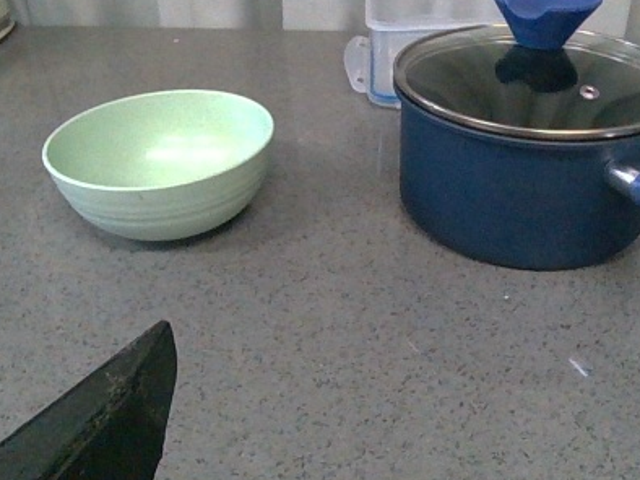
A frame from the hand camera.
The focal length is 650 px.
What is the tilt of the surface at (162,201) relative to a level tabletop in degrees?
76
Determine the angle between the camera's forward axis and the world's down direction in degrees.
55
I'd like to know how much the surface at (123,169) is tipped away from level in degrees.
54
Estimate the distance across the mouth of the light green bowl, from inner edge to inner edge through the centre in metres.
0.125
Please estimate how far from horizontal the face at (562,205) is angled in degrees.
85
